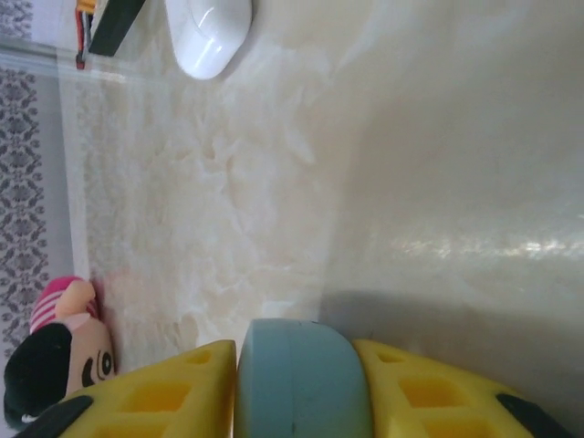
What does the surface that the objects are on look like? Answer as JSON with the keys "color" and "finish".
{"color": "cream", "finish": "shiny"}
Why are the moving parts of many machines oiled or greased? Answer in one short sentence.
Oil and grease reduce friction, so the parts move smoothly and wear out more slowly.
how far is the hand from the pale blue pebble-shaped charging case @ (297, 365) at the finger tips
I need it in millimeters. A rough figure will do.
18
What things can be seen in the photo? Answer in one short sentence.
There is a smooth pale blue object between yellow gripper fingers, a glossy white rounded object, a dark block with wires near it, and a cartoon-like figure.
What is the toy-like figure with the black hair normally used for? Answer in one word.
Play
